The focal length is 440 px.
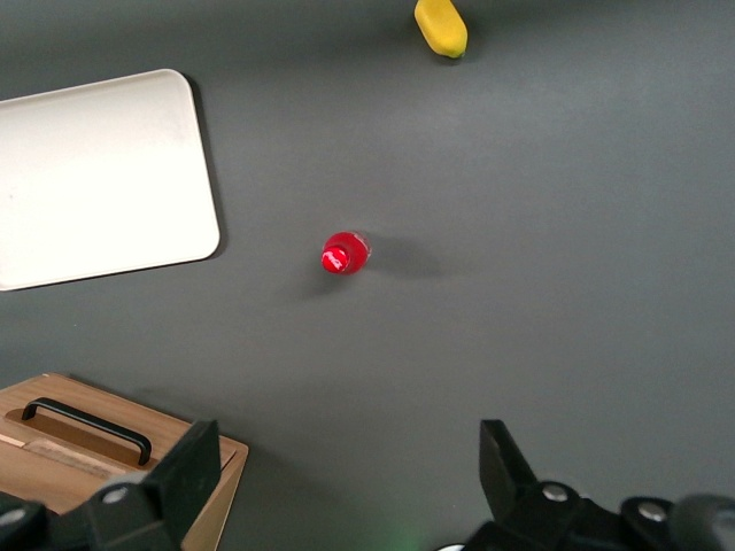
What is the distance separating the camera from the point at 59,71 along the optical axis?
625mm

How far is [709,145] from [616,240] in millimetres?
171

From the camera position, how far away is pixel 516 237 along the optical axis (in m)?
0.62

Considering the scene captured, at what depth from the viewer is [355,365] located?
2.144 ft

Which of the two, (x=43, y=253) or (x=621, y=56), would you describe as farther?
(x=43, y=253)

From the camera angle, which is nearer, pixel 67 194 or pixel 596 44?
pixel 596 44

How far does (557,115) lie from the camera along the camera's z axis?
0.59m

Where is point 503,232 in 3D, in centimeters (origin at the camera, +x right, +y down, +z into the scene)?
(18.2, -6.1, 61.6)

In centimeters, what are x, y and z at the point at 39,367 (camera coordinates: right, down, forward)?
(-52.3, 14.4, 68.8)

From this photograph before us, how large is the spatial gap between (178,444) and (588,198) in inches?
24.22

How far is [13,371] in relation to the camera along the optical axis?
0.69m

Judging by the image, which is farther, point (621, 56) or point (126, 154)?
point (126, 154)

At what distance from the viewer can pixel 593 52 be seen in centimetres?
58.2

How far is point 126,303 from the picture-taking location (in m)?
0.67

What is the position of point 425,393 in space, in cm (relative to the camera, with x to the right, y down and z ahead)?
(7.8, 17.3, 65.2)

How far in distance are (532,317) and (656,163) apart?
0.871 feet

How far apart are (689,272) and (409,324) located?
1.293 feet

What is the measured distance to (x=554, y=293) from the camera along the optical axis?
2.041ft

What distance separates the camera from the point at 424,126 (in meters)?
0.61

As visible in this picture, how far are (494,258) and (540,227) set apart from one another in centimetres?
7.6

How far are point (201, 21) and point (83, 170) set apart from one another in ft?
0.91
